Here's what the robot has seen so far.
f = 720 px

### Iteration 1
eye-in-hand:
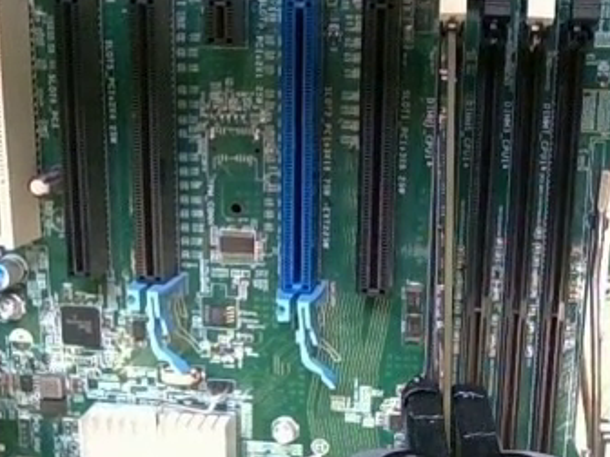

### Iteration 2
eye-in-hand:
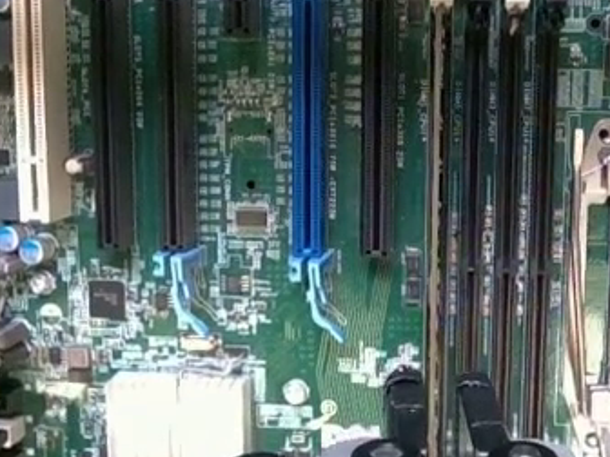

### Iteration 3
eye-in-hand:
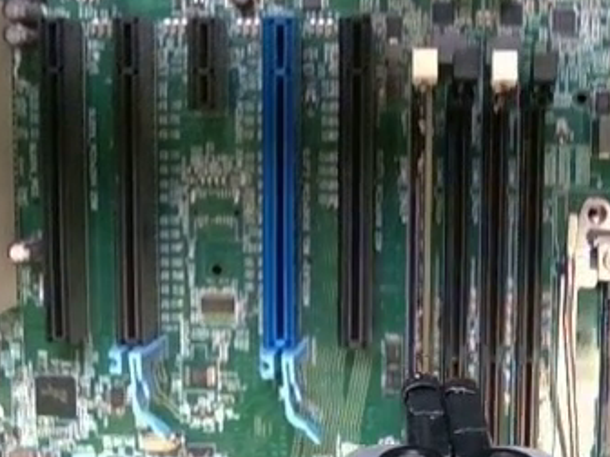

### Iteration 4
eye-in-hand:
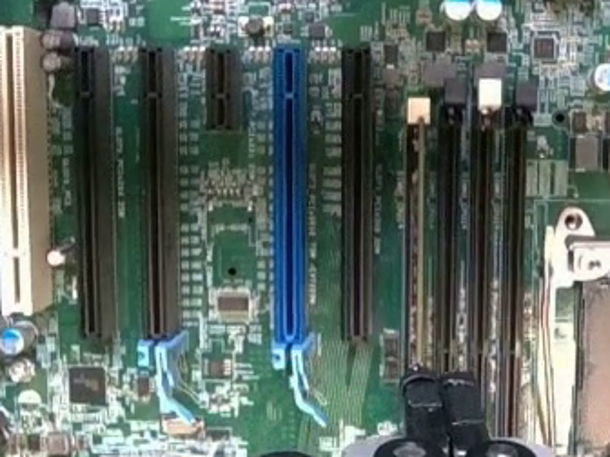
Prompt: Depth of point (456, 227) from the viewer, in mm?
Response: around 219 millimetres

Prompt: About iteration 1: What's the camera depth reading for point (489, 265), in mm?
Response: around 189 millimetres

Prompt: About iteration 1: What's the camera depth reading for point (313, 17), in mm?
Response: around 178 millimetres

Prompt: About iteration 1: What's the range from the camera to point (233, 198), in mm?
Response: around 201 millimetres

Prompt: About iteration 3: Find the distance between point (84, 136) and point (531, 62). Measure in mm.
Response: around 124 millimetres

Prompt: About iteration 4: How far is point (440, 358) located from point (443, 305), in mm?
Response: around 17 millimetres

